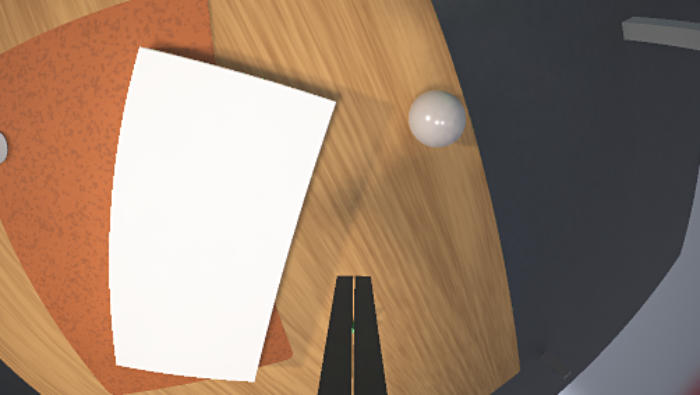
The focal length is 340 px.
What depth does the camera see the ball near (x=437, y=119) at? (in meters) 0.222 meters
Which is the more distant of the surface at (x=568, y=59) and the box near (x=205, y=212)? the surface at (x=568, y=59)
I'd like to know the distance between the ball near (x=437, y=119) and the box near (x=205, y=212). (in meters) 0.166 meters
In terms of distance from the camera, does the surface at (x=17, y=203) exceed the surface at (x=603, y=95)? no
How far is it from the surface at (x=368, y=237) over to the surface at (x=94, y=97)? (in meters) 0.238 meters
